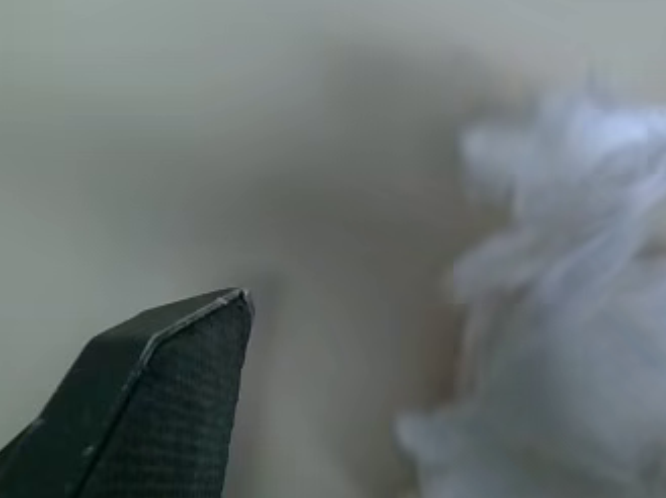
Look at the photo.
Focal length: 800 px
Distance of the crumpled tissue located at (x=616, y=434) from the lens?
90 mm
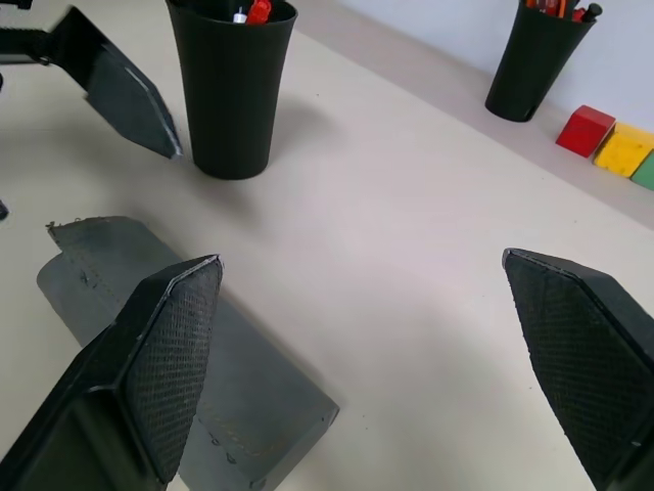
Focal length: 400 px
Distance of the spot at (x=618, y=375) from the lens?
62 mm
